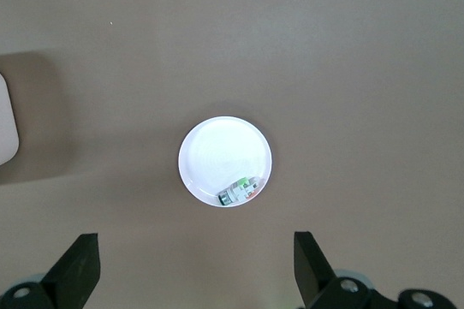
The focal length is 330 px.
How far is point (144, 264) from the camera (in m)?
0.702
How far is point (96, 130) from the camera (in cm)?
66.7
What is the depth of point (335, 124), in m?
0.662
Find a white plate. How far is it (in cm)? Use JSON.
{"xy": [225, 150], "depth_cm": 66.3}
